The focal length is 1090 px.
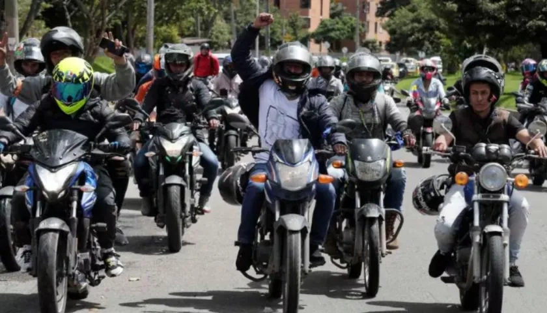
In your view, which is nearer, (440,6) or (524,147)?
(524,147)

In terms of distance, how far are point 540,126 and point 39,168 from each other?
10.8 ft

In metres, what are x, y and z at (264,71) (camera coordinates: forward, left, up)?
(7.97, 0.06, 0.62)

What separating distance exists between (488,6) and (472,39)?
408 centimetres

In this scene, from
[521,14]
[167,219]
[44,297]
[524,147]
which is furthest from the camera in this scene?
[521,14]

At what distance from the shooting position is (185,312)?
7414mm

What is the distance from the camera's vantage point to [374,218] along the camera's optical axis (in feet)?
25.1

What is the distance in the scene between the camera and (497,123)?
7.49m

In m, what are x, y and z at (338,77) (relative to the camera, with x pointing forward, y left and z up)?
(22.83, -1.37, 1.66)

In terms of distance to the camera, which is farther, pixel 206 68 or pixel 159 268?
pixel 206 68

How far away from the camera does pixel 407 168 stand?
18531 millimetres

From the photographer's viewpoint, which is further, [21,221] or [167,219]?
[167,219]

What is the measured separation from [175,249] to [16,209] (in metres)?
2.98

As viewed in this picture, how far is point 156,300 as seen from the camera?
25.6 feet

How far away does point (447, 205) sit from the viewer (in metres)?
7.22

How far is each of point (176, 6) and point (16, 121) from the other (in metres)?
39.8

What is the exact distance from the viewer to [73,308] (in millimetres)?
7465

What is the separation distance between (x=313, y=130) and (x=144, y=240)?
339cm

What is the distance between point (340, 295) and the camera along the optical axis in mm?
8148

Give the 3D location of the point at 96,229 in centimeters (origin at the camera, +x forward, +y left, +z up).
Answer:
(722, 117, -49)

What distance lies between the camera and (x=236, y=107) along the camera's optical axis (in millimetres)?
16000

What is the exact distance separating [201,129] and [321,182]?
3731 millimetres

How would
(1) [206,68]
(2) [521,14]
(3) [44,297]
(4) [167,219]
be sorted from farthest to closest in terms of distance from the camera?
(2) [521,14] > (1) [206,68] > (4) [167,219] > (3) [44,297]
